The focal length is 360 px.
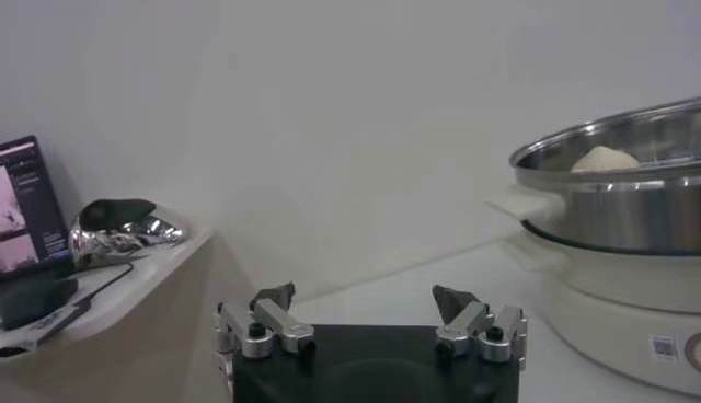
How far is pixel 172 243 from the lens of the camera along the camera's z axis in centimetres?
63.5

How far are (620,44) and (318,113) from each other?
57.7 cm

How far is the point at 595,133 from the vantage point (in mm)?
469

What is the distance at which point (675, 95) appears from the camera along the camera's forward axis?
0.687m

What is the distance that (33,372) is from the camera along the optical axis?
2.499 ft

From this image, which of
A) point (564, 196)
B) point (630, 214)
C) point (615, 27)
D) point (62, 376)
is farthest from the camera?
point (62, 376)

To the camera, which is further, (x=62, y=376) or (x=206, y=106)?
(x=62, y=376)

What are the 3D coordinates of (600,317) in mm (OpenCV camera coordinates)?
(241, 110, 346)

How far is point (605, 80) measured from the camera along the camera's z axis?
0.677 metres

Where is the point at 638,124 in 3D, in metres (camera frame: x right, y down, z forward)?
(0.364, -0.100, 0.454)

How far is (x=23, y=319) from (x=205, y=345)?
15.31 inches

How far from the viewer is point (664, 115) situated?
443 mm

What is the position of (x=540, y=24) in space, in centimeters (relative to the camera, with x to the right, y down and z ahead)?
(34.4, -32.5, 65.2)

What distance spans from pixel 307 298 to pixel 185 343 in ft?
0.924

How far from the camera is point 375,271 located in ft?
2.455

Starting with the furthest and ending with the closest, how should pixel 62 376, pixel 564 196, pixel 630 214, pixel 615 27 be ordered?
1. pixel 62 376
2. pixel 615 27
3. pixel 564 196
4. pixel 630 214

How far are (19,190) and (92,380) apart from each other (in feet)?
1.405

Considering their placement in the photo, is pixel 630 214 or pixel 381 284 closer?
pixel 630 214

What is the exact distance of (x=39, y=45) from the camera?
62.6cm

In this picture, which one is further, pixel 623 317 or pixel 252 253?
pixel 252 253

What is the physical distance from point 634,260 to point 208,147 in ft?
2.128

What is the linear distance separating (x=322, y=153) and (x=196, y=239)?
0.278 meters

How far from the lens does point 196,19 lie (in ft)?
2.054
